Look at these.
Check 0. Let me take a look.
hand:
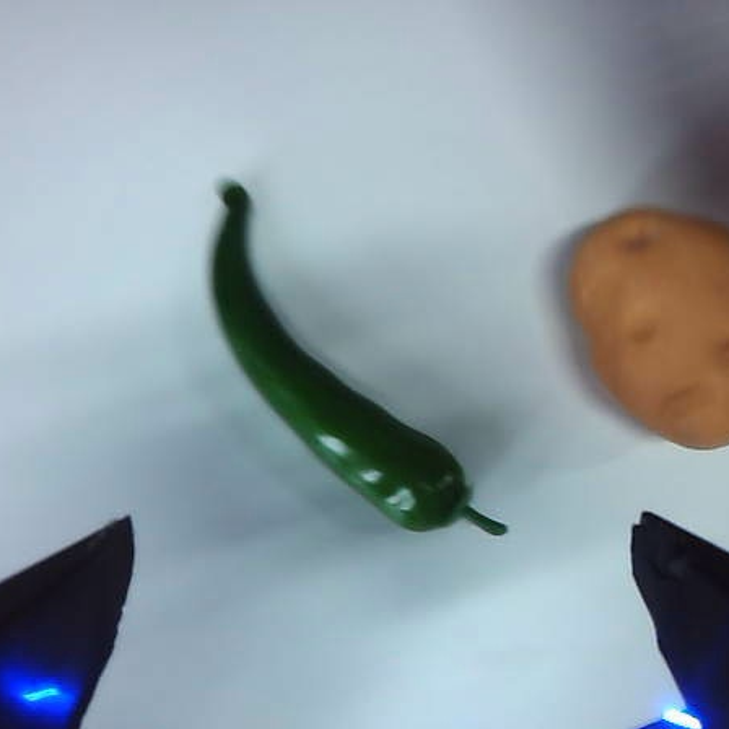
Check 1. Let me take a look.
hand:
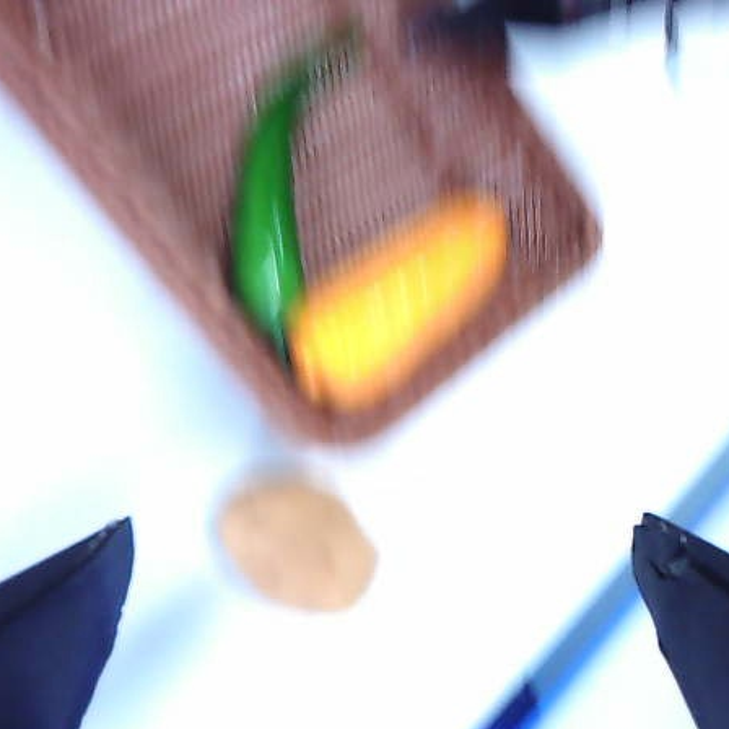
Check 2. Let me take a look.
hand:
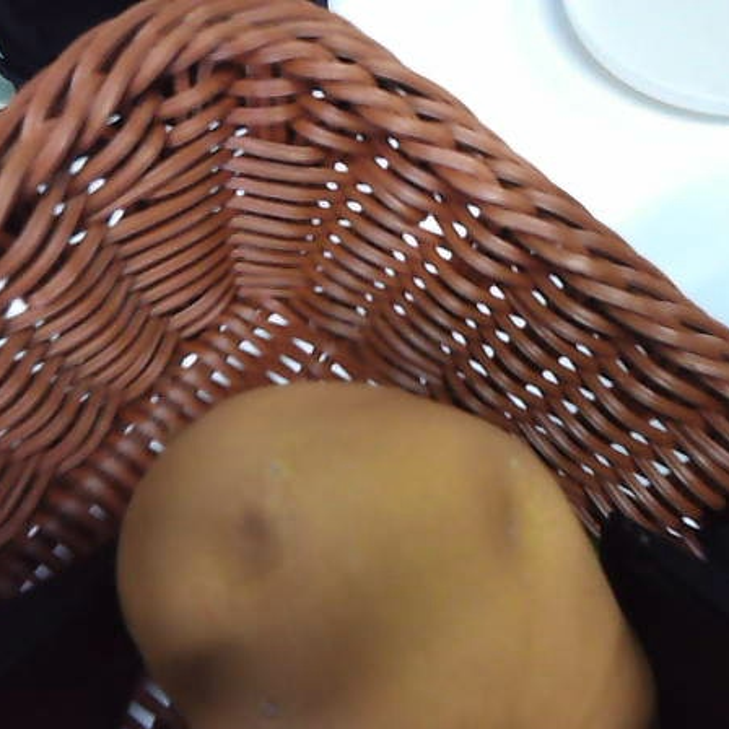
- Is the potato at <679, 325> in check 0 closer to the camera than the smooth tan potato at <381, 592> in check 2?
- no
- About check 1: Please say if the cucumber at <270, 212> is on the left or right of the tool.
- left
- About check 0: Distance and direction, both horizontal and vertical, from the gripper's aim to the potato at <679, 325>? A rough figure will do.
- right by 95 millimetres, then up by 8 millimetres
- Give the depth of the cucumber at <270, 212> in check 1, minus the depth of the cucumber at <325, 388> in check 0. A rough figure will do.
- 112 millimetres
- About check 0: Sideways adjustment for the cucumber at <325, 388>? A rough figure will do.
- left by 21 millimetres
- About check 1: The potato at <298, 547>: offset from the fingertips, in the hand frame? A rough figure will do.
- left by 46 millimetres, then down by 141 millimetres, then forward by 221 millimetres
